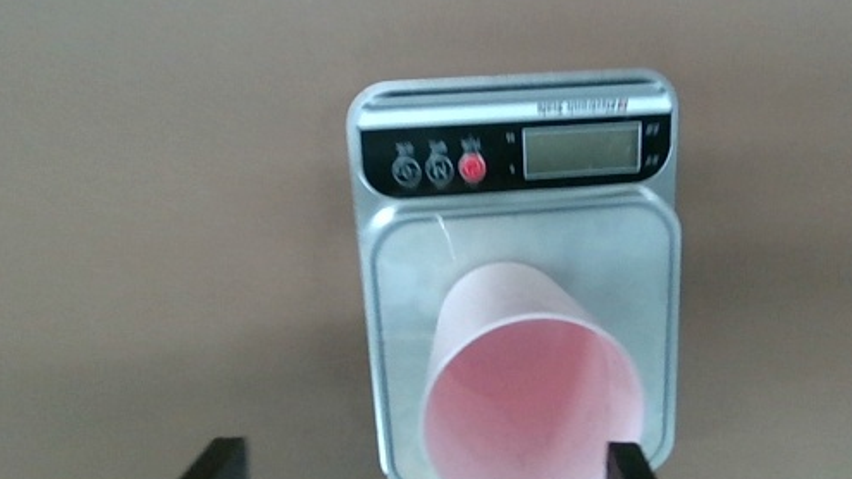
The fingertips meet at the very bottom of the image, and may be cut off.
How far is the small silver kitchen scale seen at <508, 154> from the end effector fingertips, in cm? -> 16.3
